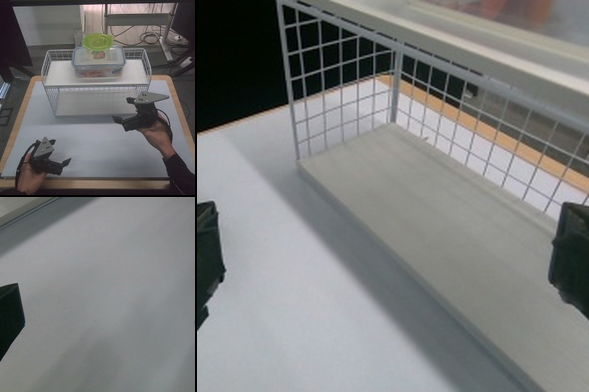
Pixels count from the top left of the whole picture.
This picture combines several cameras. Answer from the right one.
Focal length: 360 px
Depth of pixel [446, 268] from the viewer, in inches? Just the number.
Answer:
12.3
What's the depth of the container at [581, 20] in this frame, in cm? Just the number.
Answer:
17.1
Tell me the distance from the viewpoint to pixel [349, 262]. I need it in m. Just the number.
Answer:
0.328
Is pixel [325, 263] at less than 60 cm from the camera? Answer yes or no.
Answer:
Yes.
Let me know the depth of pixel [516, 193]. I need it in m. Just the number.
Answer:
0.422
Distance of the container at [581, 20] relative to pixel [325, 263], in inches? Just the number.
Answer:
10.1
